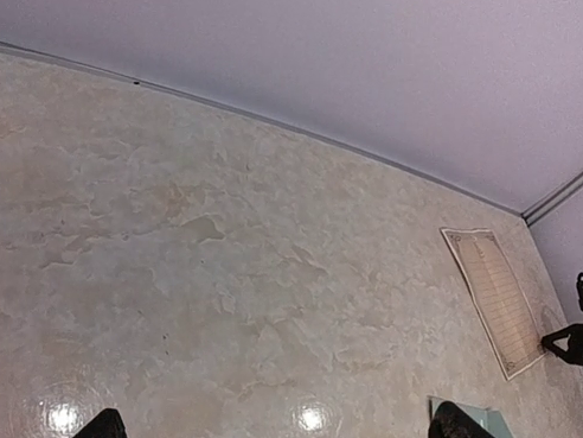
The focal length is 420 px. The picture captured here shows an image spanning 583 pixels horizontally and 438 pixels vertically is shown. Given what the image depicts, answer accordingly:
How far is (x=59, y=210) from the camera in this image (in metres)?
0.33

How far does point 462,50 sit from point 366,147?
223 millimetres

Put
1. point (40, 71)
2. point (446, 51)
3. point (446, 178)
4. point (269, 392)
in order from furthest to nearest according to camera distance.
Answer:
point (446, 178)
point (446, 51)
point (40, 71)
point (269, 392)

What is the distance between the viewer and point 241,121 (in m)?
0.53

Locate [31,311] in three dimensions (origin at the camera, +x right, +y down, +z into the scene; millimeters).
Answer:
(-196, 70, 269)

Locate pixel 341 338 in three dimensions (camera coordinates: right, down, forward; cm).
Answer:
(5.2, 12.1, 41.3)

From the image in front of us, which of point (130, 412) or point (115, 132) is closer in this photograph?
point (130, 412)

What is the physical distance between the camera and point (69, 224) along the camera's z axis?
32.7 cm

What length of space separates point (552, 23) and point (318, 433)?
619mm

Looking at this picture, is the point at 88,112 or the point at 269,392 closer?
the point at 269,392

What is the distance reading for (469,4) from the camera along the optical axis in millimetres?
464

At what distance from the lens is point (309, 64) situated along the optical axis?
523mm

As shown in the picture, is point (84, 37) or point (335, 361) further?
point (84, 37)

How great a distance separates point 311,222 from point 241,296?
0.14 m

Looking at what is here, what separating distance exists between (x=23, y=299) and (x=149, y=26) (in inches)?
13.17

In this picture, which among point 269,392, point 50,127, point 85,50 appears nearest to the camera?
point 269,392

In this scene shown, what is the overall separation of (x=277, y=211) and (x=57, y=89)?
0.29 meters

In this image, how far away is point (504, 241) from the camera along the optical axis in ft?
2.47

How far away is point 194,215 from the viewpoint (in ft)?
1.33

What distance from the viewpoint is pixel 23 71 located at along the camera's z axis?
1.271ft

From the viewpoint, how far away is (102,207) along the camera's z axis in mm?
355

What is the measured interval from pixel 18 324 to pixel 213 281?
17.7 centimetres

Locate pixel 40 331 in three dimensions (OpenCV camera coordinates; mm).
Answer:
(-186, 84, 266)
